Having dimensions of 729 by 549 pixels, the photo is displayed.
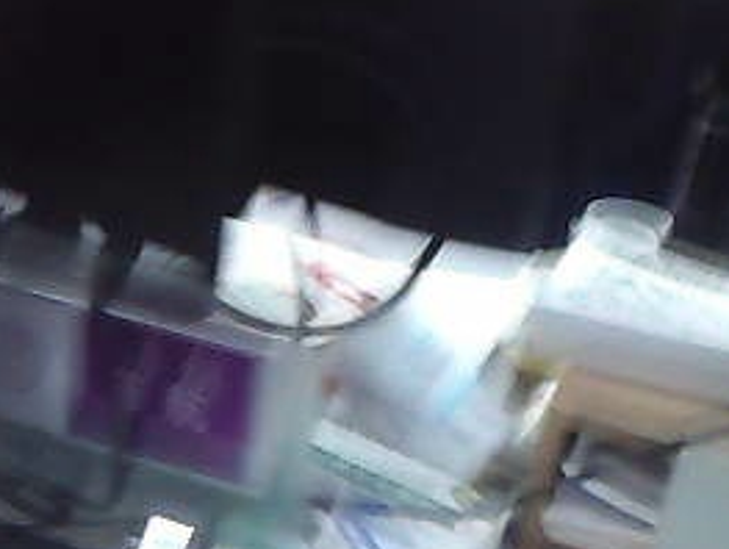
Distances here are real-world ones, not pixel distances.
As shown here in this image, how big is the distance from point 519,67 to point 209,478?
0.290 m

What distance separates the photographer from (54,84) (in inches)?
23.72

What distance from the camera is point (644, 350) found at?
2.476ft

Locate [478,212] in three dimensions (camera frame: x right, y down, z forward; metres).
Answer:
(0.060, -0.033, 0.667)

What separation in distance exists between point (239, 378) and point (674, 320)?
0.900 ft

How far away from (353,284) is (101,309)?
16.5cm

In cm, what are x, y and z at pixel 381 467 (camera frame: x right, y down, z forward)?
(0.9, 11.3, 73.8)

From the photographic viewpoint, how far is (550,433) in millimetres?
735

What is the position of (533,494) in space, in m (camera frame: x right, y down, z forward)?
(0.100, 0.132, 0.738)

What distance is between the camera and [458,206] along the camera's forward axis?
2.199 feet

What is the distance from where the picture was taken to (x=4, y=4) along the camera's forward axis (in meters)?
0.600

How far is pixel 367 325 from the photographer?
2.561 feet

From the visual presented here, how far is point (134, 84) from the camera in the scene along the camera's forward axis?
58.6 centimetres

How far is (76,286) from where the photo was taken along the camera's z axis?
2.402ft

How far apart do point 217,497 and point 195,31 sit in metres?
0.282

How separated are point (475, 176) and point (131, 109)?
17.8 cm

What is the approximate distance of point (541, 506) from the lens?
2.415ft
